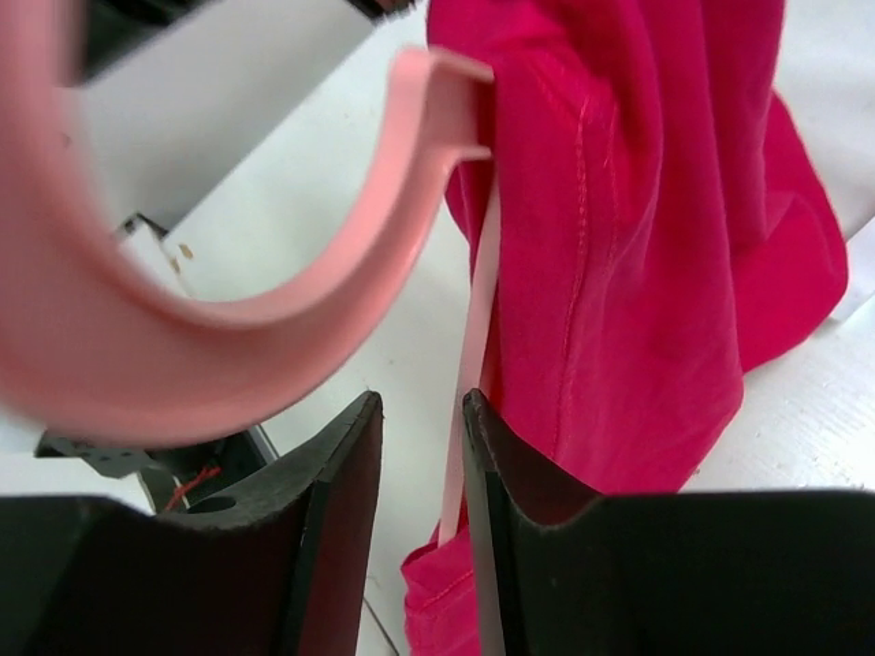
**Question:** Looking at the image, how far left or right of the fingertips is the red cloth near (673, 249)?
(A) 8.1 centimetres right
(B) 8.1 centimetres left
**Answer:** A

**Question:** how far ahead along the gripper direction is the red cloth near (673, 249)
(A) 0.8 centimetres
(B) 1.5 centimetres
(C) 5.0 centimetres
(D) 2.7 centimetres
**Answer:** C

